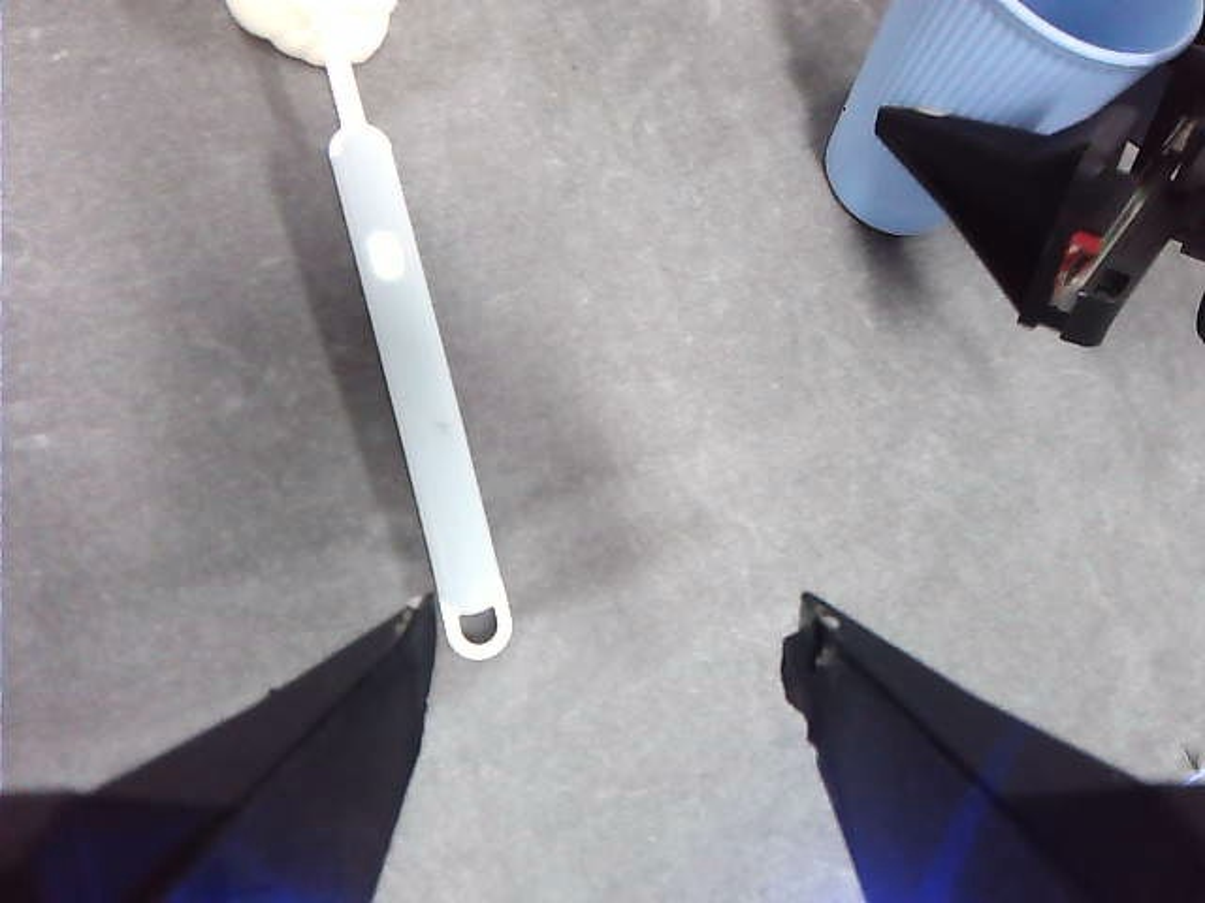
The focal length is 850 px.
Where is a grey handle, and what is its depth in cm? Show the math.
Location: (417, 405)
Edges: (356, 122), (487, 658)
Size in pixels = sqrt((487 - 356)**2 + (658 - 122)**2) = 552 px
Real size ~ 16.8 cm
Distance from the camera = focal length * real size / size in pixels = 850 * 16.8 / 552 = 25.9 cm
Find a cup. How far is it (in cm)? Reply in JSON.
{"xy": [942, 96], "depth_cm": 26.7}
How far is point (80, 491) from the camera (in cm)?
23.7
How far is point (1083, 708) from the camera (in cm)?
30.8
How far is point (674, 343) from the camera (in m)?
0.303
